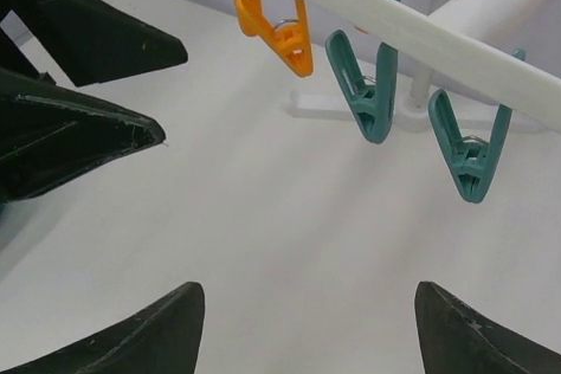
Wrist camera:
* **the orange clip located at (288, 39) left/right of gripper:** Left
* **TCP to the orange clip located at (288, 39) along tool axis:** 147 millimeters
